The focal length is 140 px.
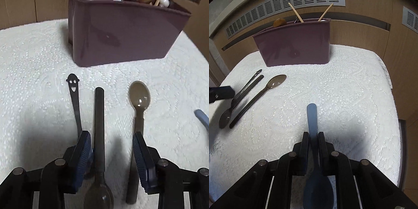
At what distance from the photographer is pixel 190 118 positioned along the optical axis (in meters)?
0.193

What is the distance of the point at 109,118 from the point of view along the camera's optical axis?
17.4cm

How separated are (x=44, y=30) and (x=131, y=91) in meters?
0.203

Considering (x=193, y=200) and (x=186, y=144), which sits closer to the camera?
(x=193, y=200)

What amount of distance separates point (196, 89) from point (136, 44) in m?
0.142

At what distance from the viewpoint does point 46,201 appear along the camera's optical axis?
4.9 centimetres

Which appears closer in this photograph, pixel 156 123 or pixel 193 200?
pixel 193 200

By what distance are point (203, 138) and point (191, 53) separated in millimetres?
215

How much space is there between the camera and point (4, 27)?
230 millimetres

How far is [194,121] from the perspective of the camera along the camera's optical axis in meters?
0.192

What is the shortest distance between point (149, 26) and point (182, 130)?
6.02 inches

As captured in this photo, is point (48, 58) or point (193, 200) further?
point (48, 58)

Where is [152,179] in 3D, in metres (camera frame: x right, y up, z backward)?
(0.025, -0.041, -0.067)

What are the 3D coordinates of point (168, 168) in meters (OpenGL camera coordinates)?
(0.035, -0.036, -0.069)

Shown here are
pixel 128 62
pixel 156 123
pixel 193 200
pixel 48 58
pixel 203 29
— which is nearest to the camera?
pixel 193 200

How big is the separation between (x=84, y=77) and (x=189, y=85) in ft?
0.610

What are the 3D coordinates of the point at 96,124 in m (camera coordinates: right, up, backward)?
(-0.009, -0.023, -0.163)

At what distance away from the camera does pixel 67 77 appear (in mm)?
192

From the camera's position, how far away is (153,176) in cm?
6.8

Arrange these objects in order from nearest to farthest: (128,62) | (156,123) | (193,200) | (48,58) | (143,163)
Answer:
1. (193,200)
2. (143,163)
3. (156,123)
4. (48,58)
5. (128,62)

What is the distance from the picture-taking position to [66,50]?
217mm

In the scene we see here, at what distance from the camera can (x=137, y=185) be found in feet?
0.448

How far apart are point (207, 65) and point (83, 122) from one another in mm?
315
